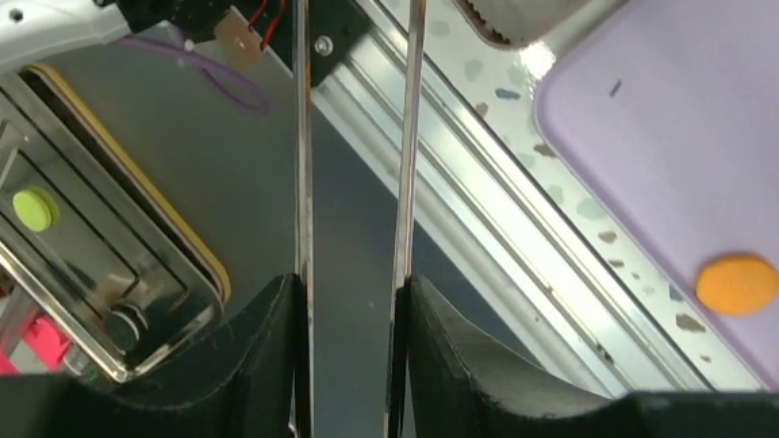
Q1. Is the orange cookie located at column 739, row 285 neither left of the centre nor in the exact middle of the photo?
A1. yes

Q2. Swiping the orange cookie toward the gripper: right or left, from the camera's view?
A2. left

